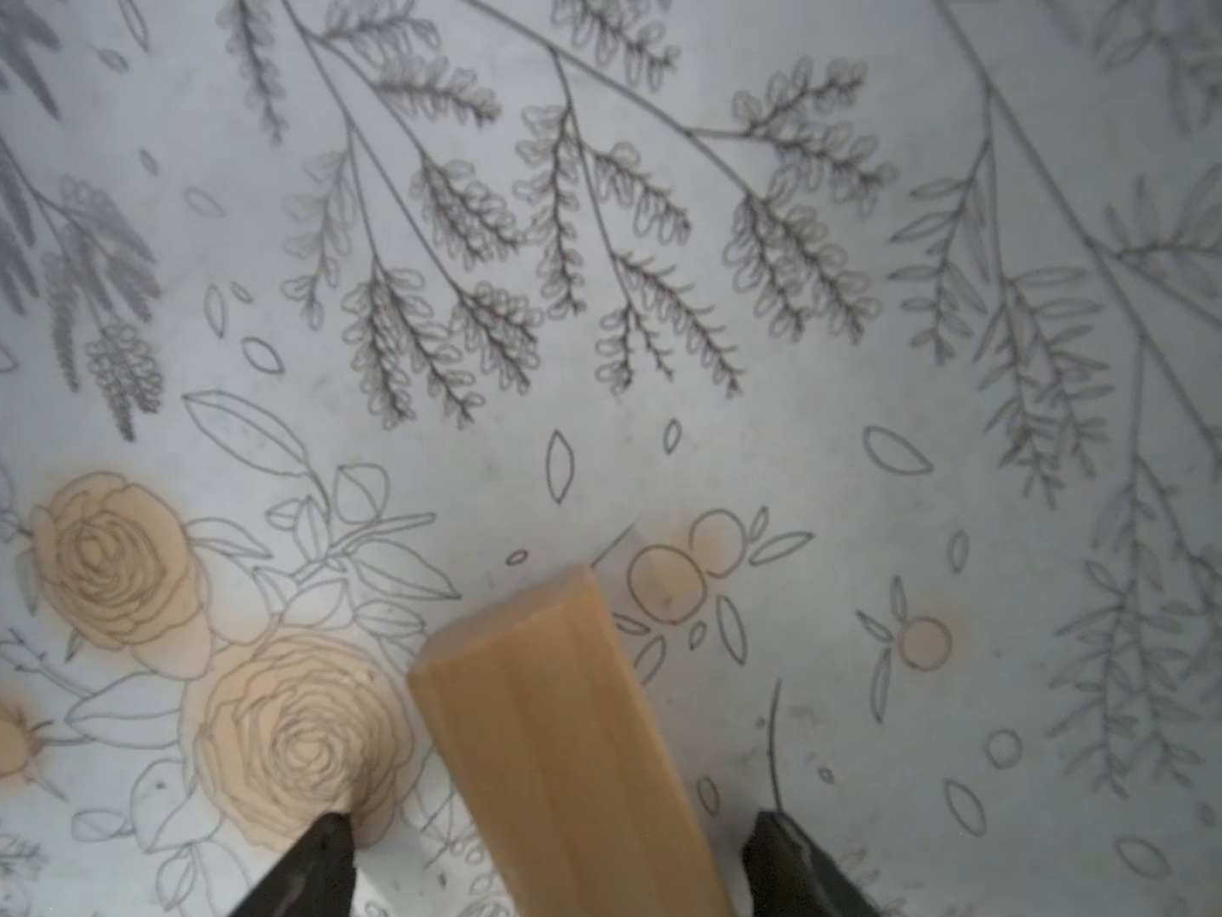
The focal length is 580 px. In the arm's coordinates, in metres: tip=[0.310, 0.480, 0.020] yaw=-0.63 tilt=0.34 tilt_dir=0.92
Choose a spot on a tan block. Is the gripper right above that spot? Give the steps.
Tan block: at (565, 757)
Spot straight below the gripper: (555, 844)
Error right in the picture: about 0.001 m
Error up in the picture: about 0.022 m
Picture right, in the arm's axes = (cos(yaw), sin(yaw)) = (cos(-0.63), sin(-0.63)) = (0.808, -0.589)
Picture up, in the arm's axes = (-sin(yaw), cos(yaw)) = (0.589, 0.808)
Move = error right * picture right + error up * picture up = 0.001 * (0.808, -0.589) + 0.022 * (0.589, 0.808) = (0.014, 0.017) m
Target = tip + move = (0.310, 0.480) + (0.014, 0.017) = (0.324, 0.497) m
Distance to move = sqrt(0.014^2 + 0.017^2) = 0.022 m
Lined up (within 0.02 m)? 0.022 >= 0.02, so no
